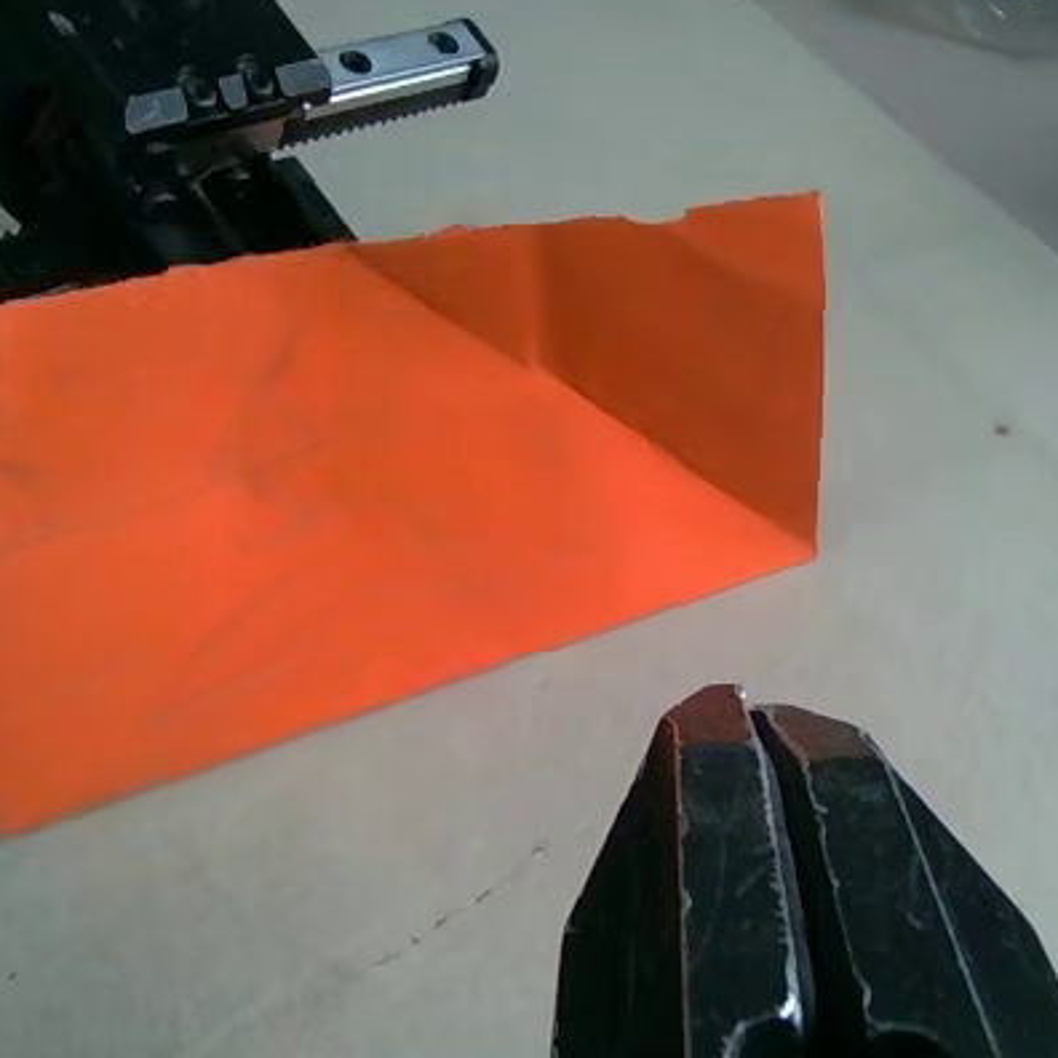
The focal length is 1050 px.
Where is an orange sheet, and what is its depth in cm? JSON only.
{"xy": [185, 516], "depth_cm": 15.6}
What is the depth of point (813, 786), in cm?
7.5
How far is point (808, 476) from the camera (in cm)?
19.6
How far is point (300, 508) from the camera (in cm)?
16.4
